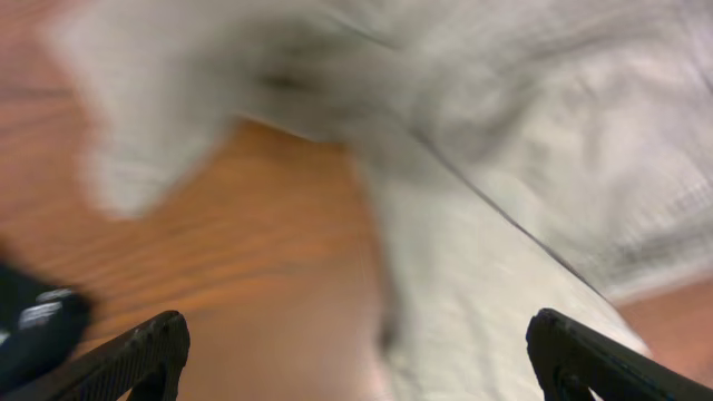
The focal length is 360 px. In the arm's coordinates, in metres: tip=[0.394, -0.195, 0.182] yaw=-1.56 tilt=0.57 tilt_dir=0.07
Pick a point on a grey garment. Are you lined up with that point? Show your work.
Grey garment: pixel (516, 109)
Where the gripper would land: (366, 272)
Gap right in the image ≈ 0.118 m
Gap up in the image ≈ 0.129 m
Image right, in the arm's axes = (cos(yaw), sin(yaw)) = (cos(-1.56), sin(-1.56)) = (0.011, -1.000)
Image up, in the arm's axes = (-sin(yaw), cos(yaw)) = (1.000, 0.011)
Move = gap right × image right + gap up × image up = 0.118 × (0.011, -1.000) + 0.129 × (1.000, 0.011) = (0.130, -0.117) m
New position = tip + move = (0.394, -0.195) + (0.130, -0.117) = (0.524, -0.312) m
Distance to move = √(0.130² + (-0.117)²) = 0.175 m
Lined up (within 0.02 m)? 0.175 ≥ 0.02, so no
